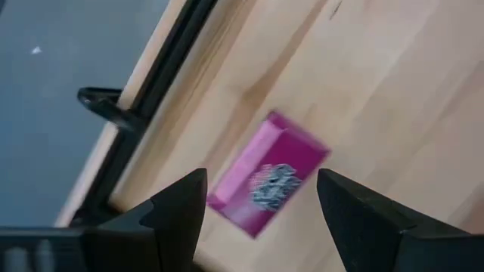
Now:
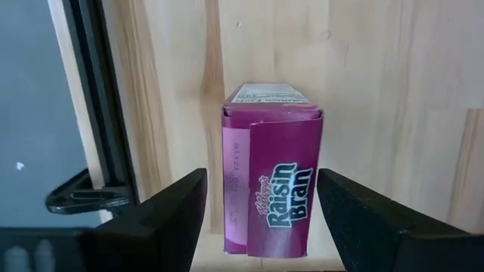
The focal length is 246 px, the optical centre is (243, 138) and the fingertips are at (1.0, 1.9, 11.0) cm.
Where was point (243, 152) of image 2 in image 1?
[266, 142]
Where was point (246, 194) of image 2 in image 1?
[249, 170]
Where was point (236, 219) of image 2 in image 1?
[231, 181]
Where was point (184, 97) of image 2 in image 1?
[231, 90]
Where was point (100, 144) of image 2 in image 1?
[147, 83]
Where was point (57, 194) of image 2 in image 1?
[90, 92]
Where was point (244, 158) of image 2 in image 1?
[264, 146]
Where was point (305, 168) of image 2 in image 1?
[298, 177]
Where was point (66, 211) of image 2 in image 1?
[89, 106]
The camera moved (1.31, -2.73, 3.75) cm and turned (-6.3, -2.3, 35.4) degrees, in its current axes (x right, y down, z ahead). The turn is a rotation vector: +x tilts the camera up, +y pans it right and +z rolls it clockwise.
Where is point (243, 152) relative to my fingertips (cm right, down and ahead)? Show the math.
In image 1: (266, 142)
Lens distortion: small
Corrected for the turn = (266, 142) rotated by (6.3, 2.3, -35.4) degrees = (265, 99)
Disparity in y = 99 - 152 = -53 px
Pixels from centre = 99 - 138 = -39 px
Depth = (focal length * move down - pixels from centre * move ahead) / disparity = (246 * (-2.73) - (-39) * 3.75) / (-53) = (-671.58 - (-146.25)) / (-53) = -525.33 / (-53) = 9.9 cm
Right of the camera = (x - centre x) * depth / focal length = (243 - 243) * 9.9 / 246 = 0.0 cm
Down from the camera = (y - centre y) * depth / focal length = (152 - 138) * 9.9 / 246 = 0.6 cm
From the fingertips = (right, down, depth) - fingertips = (0.0, 0.6, 9.9) - (1.0, 1.9, 11.0) = (-1.0, -1.3, -1.1) cm
Between the fingers? maybe
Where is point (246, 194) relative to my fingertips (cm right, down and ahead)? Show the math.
In image 1: (249, 170)
Lens distortion: small
Corrected for the turn = (249, 170) rotated by (6.3, 2.3, -35.4) degrees = (268, 132)
Disparity in y = 132 - 194 = -62 px
Pixels from centre = 132 - 138 = -6 px
Depth = (focal length * move down - pixels from centre * move ahead) / disparity = (246 * (-2.73) - (-6) * 3.75) / (-62) = (-671.58 - (-22.5)) / (-62) = -649.08 / (-62) = 10.5 cm
Right of the camera = (x - centre x) * depth / focal length = (246 - 243) * 10.5 / 246 = 0.1 cm
Down from the camera = (y - centre y) * depth / focal length = (194 - 138) * 10.5 / 246 = 2.4 cm
From the fingertips = (right, down, depth) - fingertips = (0.1, 2.4, 10.5) - (1.0, 1.9, 11.0) = (-0.9, 0.5, -0.5) cm
Between the fingers? yes
